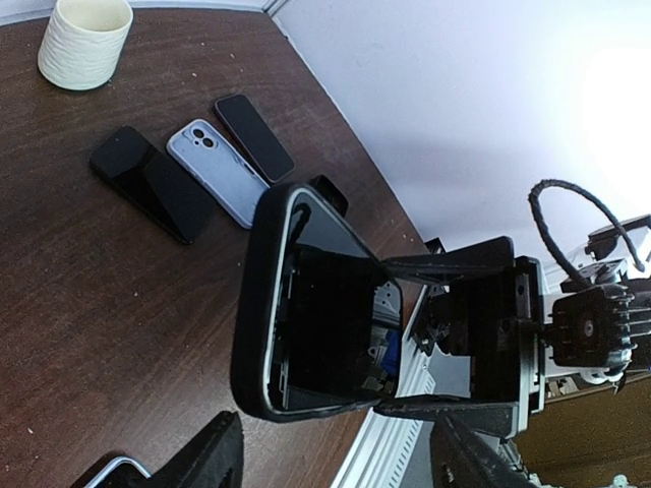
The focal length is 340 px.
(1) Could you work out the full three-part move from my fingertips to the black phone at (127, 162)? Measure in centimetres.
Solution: The black phone at (127, 162) is 22.2 centimeters to the left, 4.9 centimeters up and 25.5 centimeters forward.
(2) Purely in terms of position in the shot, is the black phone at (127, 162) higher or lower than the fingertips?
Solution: In the shot, the black phone at (127, 162) appears higher than the fingertips.
